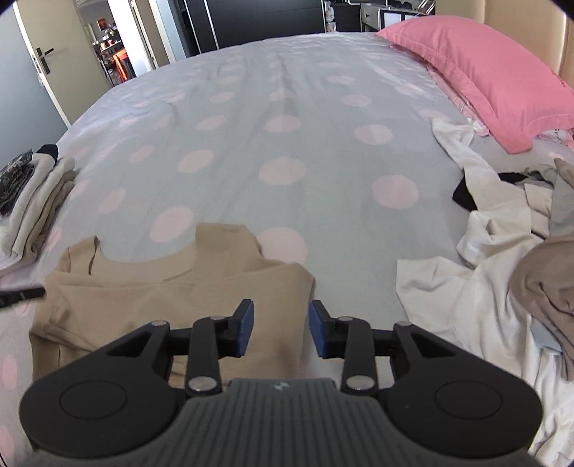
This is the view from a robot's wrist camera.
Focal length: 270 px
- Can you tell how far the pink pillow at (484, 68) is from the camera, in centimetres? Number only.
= 41.2
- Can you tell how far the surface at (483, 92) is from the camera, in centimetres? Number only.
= 42.2
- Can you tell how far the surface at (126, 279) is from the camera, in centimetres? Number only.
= 32.1
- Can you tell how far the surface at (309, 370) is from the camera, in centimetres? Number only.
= 23.2
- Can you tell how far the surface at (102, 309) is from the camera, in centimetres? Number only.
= 27.3
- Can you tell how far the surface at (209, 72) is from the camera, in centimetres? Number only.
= 82.4
